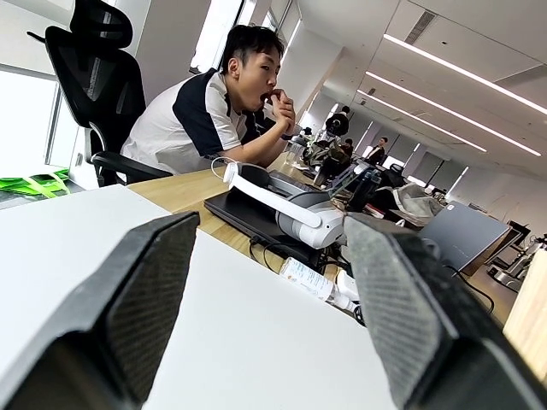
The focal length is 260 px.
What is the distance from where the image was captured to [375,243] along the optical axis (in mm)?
73

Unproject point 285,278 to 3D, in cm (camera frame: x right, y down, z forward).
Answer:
(2.3, 10.9, 42.4)

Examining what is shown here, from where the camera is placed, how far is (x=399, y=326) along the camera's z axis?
0.062 m

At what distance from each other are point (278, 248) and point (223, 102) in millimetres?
626

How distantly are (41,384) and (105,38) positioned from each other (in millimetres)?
1345

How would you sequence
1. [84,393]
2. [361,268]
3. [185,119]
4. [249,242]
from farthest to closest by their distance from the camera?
[185,119], [249,242], [361,268], [84,393]

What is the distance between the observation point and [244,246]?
479 mm

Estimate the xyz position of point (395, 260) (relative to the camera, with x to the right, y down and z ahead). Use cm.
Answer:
(3.0, 1.2, 6.3)

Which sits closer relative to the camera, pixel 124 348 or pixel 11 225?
pixel 124 348

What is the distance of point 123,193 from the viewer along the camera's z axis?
17.66 inches

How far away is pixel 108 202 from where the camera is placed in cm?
40.3

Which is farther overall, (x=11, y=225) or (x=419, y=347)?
(x=11, y=225)

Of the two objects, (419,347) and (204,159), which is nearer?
(419,347)

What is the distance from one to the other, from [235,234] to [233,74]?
667 mm

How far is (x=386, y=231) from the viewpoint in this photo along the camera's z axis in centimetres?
7.3

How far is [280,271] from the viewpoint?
1.410ft

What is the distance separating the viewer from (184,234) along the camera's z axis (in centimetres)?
8.6

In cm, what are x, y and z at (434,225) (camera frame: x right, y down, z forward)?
(57.1, 4.7, 90.9)

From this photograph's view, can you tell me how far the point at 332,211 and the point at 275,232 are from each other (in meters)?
0.126

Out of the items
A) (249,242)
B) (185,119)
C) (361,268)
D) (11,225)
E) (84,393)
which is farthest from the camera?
(185,119)

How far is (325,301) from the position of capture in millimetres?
425

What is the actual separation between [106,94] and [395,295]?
4.286 ft

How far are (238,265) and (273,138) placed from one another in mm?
636
